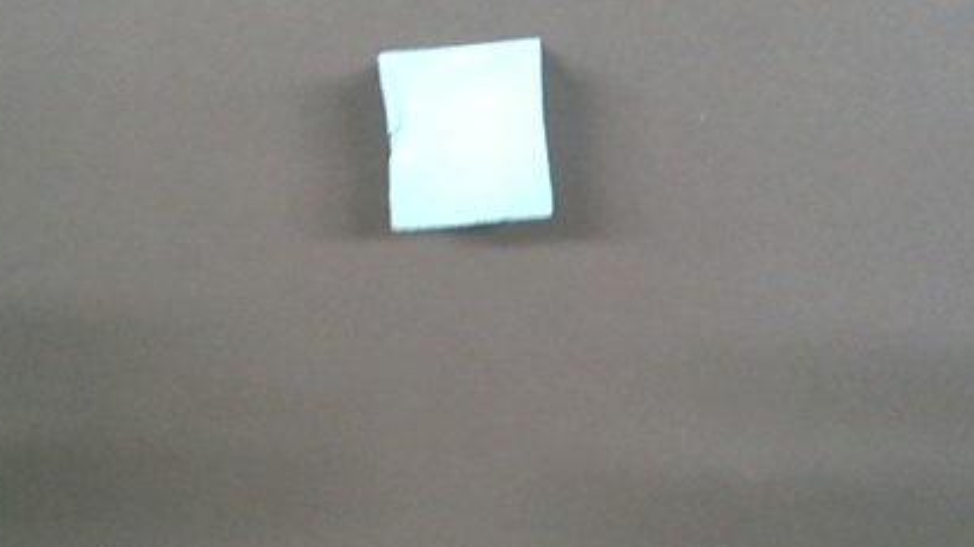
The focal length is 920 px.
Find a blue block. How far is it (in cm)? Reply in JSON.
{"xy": [465, 133], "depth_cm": 34.1}
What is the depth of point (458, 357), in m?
0.398
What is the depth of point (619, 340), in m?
0.396
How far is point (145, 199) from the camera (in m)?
0.383
